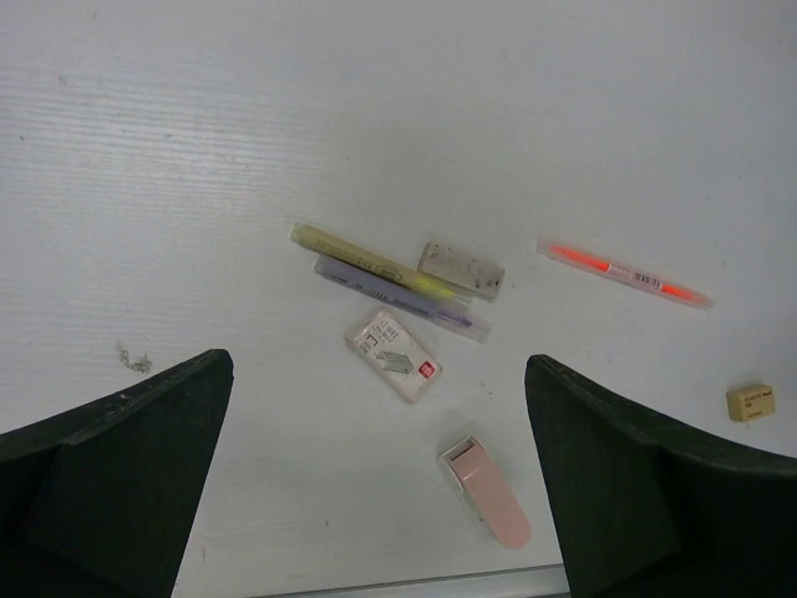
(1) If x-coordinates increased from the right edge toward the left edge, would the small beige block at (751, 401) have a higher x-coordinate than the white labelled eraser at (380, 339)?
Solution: no
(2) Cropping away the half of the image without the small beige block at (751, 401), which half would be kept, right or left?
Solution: right
